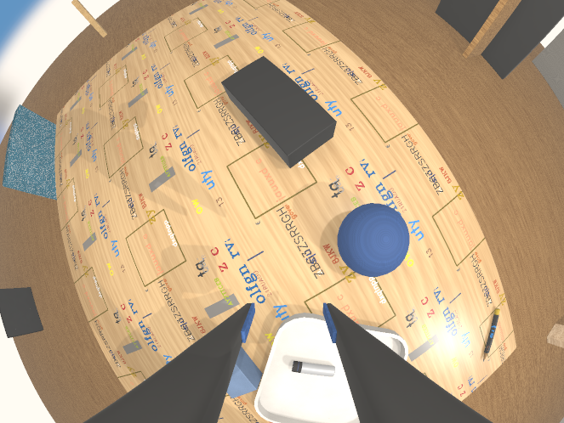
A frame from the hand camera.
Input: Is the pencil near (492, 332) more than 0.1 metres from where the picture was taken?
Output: yes
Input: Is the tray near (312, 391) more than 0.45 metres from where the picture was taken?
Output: no
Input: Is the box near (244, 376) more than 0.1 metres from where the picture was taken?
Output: yes
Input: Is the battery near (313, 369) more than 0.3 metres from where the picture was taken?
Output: no
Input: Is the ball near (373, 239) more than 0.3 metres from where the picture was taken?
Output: no
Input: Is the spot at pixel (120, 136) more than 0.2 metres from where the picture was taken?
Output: yes
